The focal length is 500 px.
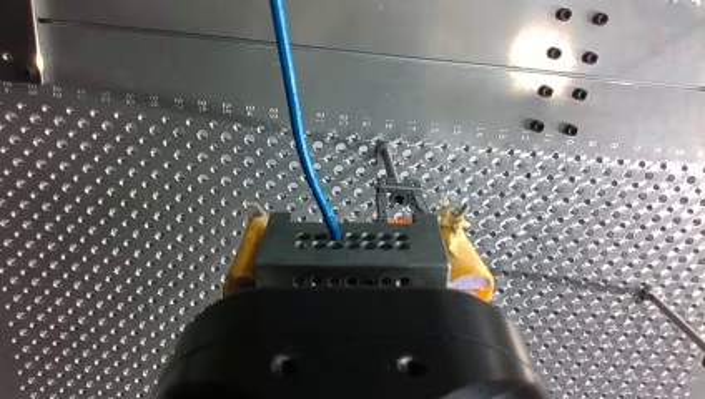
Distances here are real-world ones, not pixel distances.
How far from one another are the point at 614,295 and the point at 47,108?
1.813ft

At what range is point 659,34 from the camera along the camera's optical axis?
40.8 centimetres

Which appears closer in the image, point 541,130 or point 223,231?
point 541,130

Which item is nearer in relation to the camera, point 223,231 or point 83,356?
point 223,231

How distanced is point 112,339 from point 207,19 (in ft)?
1.090

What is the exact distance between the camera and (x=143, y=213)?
45.8cm

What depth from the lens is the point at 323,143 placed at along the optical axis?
0.437 meters

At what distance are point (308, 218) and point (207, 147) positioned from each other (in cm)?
11.1

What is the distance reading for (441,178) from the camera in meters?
0.452

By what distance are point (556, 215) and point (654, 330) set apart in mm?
179

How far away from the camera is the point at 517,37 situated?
0.407 m

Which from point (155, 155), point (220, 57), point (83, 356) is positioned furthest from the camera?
point (83, 356)

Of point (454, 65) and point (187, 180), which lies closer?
point (454, 65)

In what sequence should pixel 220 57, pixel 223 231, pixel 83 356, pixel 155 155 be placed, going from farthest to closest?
pixel 83 356, pixel 223 231, pixel 155 155, pixel 220 57

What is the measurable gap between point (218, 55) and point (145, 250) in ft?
0.645

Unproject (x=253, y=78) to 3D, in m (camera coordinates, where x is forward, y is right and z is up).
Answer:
(0.415, -0.081, 0.105)

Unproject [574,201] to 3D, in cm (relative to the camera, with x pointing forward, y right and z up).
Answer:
(46.3, 20.7, 0.3)

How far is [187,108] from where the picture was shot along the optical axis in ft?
1.389

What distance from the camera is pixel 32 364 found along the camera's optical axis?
0.522 m

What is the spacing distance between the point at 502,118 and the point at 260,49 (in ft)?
0.701

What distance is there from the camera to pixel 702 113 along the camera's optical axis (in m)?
0.434

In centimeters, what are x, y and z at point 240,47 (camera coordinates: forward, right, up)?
(40.5, -9.0, 12.8)

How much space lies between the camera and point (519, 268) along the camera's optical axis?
1.602ft
